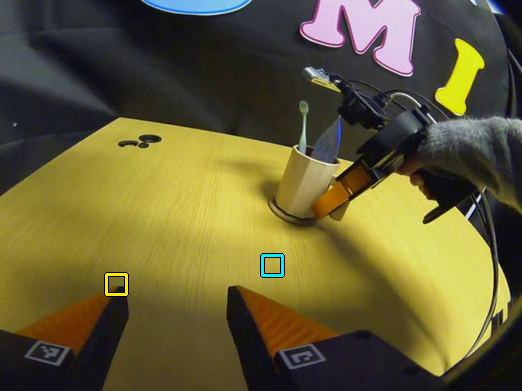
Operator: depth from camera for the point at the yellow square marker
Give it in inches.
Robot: around 8.0 in
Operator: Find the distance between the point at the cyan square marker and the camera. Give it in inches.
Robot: around 11.7 in
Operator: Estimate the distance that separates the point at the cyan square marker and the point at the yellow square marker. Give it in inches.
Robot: around 7.0 in
